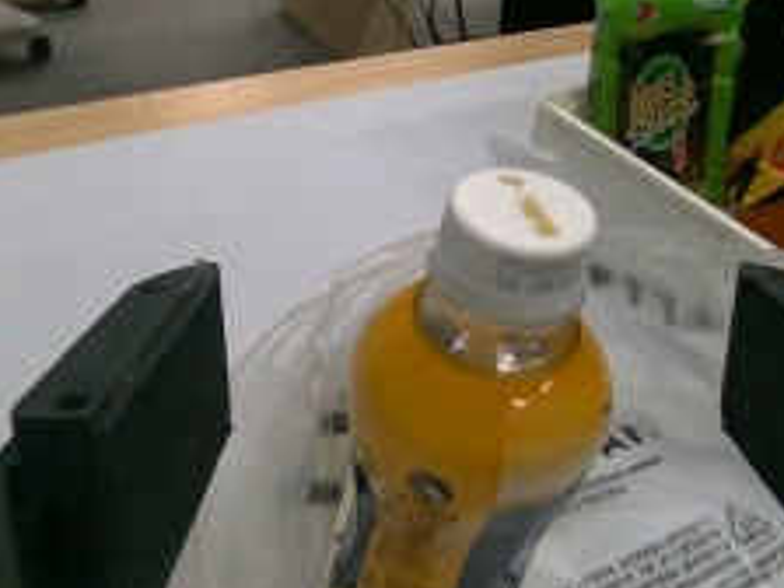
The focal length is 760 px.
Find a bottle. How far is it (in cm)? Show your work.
Position in the image: (470, 411)
Edge pixels: (348, 419), (599, 444)
Size in pixels = √((599 − 348)² + (444 − 419)²) = 252 px
Actual size ≈ 5.3 cm
Depth = focal length × actual size / size in pixels = 760 × 5.3 / 252 = 16.0 cm
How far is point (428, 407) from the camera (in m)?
0.15
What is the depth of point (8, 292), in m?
0.34
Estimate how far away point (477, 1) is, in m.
1.95
